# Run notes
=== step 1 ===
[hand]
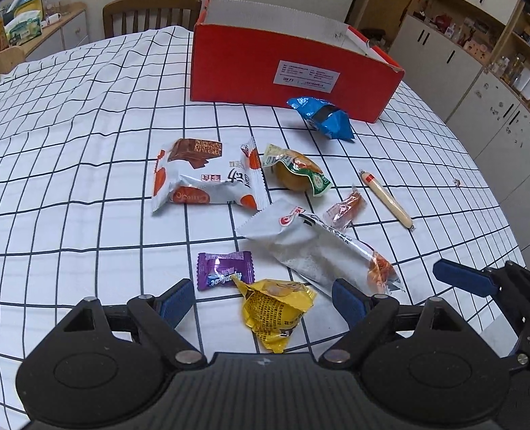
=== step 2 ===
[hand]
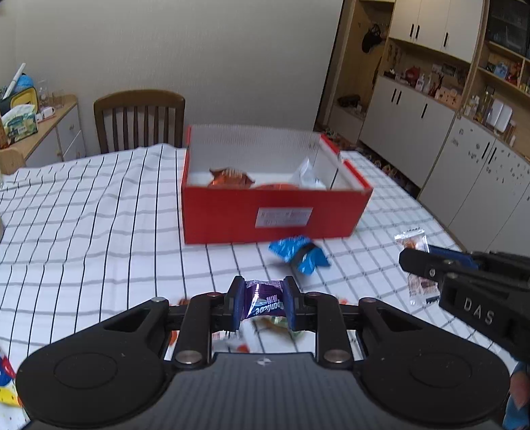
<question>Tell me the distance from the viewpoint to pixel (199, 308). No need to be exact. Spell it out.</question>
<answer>eighty-seven millimetres</answer>
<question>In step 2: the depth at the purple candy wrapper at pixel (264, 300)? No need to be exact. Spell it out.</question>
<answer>one hundred twenty-eight millimetres</answer>
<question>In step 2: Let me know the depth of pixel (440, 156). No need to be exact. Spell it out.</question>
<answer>one thousand six hundred seventy-four millimetres</answer>
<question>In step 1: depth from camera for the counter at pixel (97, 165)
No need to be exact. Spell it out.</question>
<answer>two hundred three millimetres</answer>
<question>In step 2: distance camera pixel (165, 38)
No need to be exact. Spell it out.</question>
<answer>eight hundred twenty-two millimetres</answer>
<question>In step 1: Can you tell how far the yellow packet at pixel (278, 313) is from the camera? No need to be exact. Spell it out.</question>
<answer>one hundred thirty-five millimetres</answer>
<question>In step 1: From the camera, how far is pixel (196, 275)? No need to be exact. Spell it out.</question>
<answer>one hundred seventy-two millimetres</answer>
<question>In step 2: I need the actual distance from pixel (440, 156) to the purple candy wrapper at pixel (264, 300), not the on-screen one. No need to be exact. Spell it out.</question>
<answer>two thousand one hundred eighty millimetres</answer>
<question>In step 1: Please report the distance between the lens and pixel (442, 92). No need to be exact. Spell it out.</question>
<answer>one thousand five hundred twenty-eight millimetres</answer>
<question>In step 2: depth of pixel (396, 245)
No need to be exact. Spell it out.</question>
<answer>four hundred twenty-five millimetres</answer>
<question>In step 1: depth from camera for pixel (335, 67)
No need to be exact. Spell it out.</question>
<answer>two hundred fifty-seven millimetres</answer>
